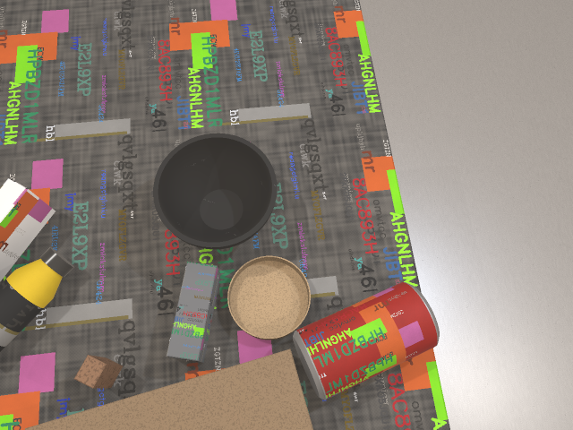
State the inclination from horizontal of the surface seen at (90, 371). 0 deg.
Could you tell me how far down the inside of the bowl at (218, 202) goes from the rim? 0.059 meters.
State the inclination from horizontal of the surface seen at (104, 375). 89 deg.
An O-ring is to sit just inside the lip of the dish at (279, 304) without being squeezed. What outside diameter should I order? 0.080 meters.
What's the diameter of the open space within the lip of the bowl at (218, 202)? 0.109 meters.
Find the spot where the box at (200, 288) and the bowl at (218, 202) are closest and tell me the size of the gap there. 0.015 meters.
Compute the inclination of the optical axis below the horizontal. 70 deg.
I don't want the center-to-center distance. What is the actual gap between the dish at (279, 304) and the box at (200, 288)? 0.012 meters.
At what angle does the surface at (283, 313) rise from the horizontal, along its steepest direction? 0 deg.
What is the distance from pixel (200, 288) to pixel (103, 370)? 0.108 meters.
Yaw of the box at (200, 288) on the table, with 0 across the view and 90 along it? 82 deg.
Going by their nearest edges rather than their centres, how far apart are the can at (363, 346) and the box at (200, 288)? 0.081 meters.
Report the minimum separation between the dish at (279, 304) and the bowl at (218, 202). 0.023 meters.
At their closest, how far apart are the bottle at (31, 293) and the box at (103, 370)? 0.075 meters.
